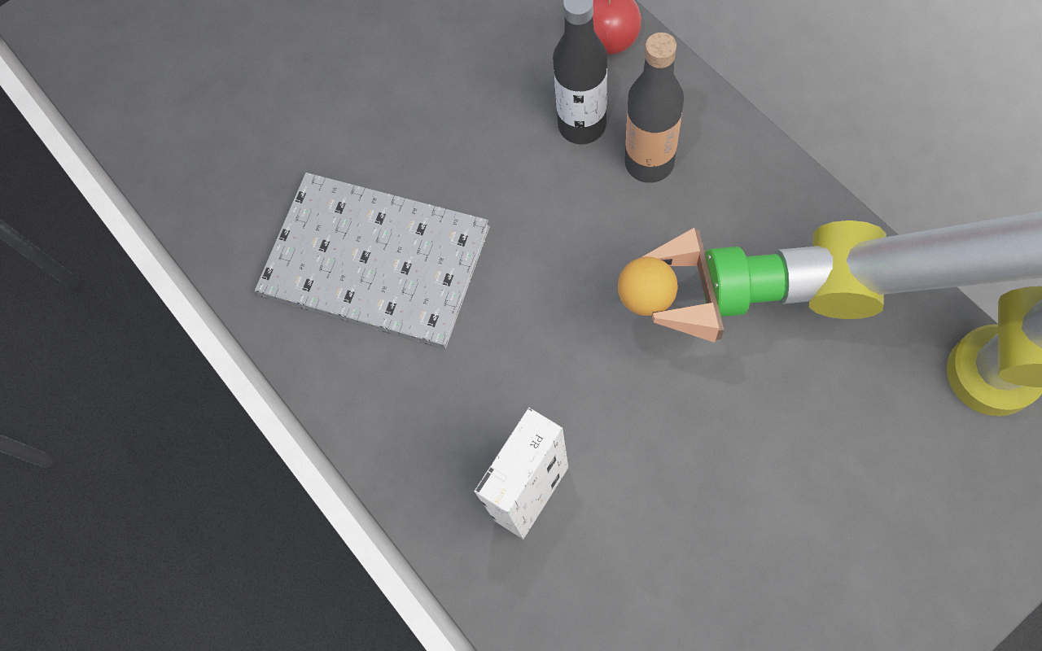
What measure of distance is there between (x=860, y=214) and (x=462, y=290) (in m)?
0.471

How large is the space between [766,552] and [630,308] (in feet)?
0.974

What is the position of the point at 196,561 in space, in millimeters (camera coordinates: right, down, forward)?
(-612, 445, 1830)

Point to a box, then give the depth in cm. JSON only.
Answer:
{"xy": [524, 473], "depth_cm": 87.1}

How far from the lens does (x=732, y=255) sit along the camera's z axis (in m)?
0.959

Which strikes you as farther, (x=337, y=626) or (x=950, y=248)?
(x=337, y=626)

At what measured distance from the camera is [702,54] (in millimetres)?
1946

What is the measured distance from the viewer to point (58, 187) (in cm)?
213.0

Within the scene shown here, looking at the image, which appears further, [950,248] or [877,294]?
[877,294]

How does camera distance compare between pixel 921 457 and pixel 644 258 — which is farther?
pixel 921 457

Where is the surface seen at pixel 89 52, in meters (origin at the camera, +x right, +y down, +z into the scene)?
(-0.576, -0.364, 1.293)

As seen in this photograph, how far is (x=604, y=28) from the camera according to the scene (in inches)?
46.08

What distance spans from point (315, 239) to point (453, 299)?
18.5cm

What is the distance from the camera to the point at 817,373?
42.17 inches

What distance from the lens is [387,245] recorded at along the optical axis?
3.753 feet

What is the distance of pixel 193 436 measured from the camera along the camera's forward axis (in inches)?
75.32

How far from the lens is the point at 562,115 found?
1.147 meters

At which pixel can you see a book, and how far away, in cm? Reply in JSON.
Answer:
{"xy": [374, 259], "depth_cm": 113.9}

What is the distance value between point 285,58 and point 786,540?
85.8 cm
